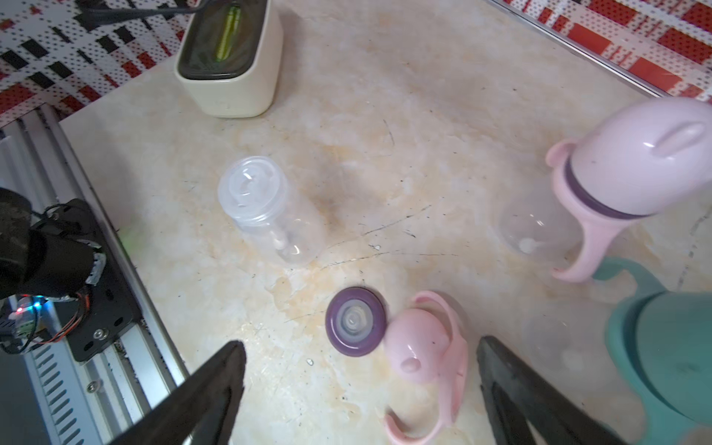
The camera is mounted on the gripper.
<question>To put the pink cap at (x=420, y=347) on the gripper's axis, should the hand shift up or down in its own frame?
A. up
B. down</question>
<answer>B</answer>
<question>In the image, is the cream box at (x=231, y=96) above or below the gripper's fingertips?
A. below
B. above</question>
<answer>B</answer>
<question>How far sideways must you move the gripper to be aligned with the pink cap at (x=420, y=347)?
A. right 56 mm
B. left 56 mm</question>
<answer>A</answer>
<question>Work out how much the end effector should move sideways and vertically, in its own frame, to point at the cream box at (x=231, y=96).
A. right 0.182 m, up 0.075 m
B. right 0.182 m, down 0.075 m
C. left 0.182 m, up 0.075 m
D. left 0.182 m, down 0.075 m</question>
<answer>C</answer>
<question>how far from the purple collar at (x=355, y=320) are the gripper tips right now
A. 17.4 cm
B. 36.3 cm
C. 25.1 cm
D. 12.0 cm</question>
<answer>A</answer>
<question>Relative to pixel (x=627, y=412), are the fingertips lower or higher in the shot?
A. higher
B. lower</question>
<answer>A</answer>
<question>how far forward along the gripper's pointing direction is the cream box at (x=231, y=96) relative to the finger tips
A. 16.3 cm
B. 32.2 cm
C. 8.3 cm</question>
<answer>B</answer>
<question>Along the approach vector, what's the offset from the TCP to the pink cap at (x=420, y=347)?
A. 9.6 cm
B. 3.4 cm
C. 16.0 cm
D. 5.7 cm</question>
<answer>A</answer>
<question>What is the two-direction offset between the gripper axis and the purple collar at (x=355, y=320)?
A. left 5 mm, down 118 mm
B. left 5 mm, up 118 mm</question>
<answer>A</answer>
